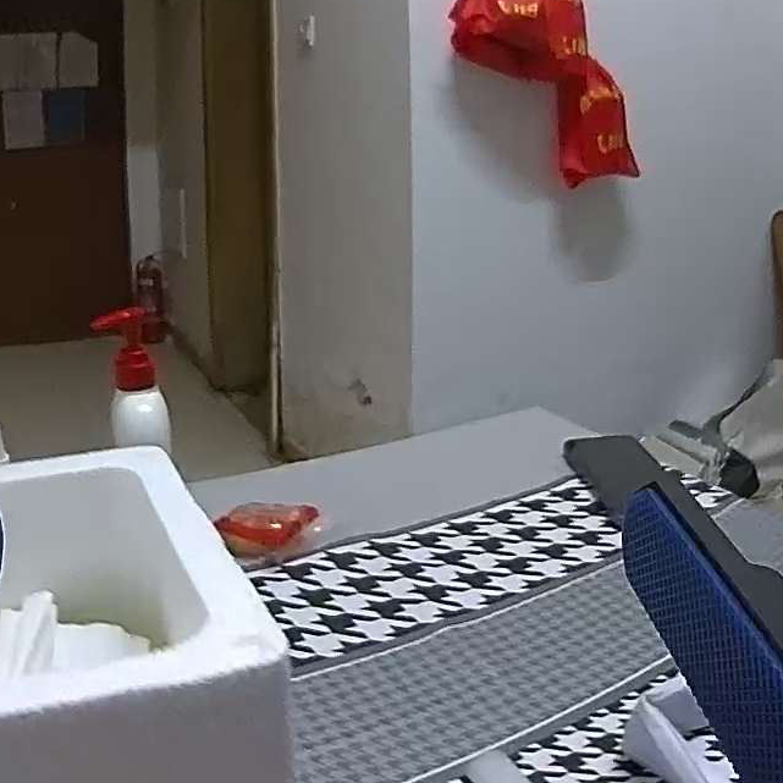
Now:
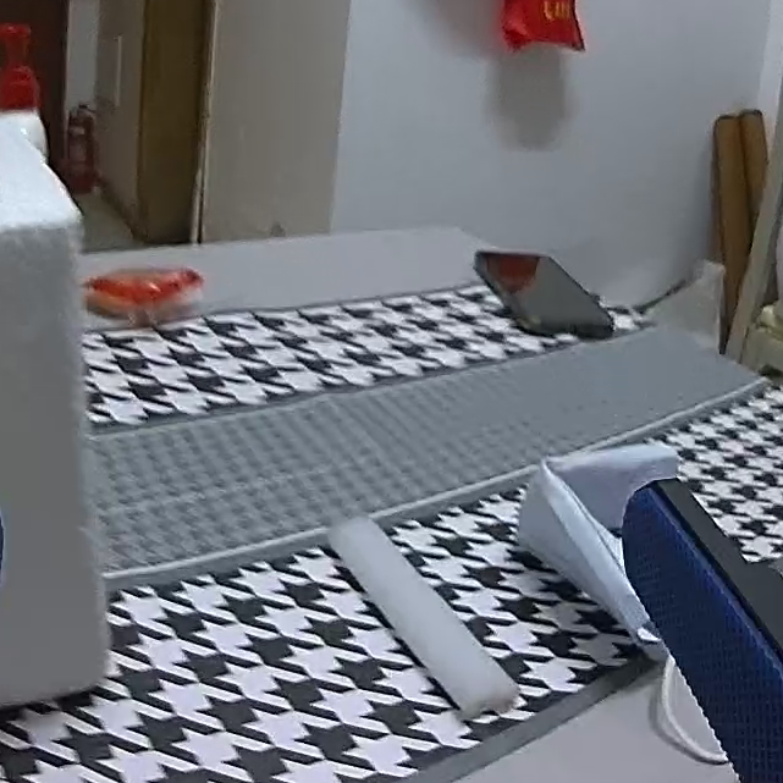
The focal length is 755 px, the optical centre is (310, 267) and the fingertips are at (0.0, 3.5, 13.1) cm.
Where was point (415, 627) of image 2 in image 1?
out of view
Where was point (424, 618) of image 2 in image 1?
out of view
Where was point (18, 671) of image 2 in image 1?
out of view
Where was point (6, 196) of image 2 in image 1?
[215, 615]
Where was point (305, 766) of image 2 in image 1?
out of view
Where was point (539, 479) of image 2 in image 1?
[640, 710]
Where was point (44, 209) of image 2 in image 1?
[257, 639]
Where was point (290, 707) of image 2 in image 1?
out of view
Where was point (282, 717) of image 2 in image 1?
out of view
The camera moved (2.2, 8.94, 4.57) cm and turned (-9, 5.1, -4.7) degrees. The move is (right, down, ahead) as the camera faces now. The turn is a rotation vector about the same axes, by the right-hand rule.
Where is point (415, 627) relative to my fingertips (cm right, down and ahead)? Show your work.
In image 1: out of view, so can't triangulate
Estimated depth ≈ 25.3 cm
Right of the camera ≈ 3.9 cm
Down from the camera ≈ 13.2 cm
From the fingertips = (right, down, depth) - fingertips = (3.9, 13.2, 25.3) - (0.0, 3.5, 13.1) = (3.9, 9.7, 12.2) cm
Would closing now pinch that exact spot? no
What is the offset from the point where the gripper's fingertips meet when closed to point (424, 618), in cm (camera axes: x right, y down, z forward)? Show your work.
In image 1: out of view, so can't triangulate
Estimated depth ≈ 25.5 cm
Right of the camera ≈ 4.2 cm
Down from the camera ≈ 13.0 cm
From the fingertips = (right, down, depth) - fingertips = (4.2, 13.0, 25.5) - (0.0, 3.5, 13.1) = (4.2, 9.5, 12.4) cm
Would closing now pinch that exact spot? no
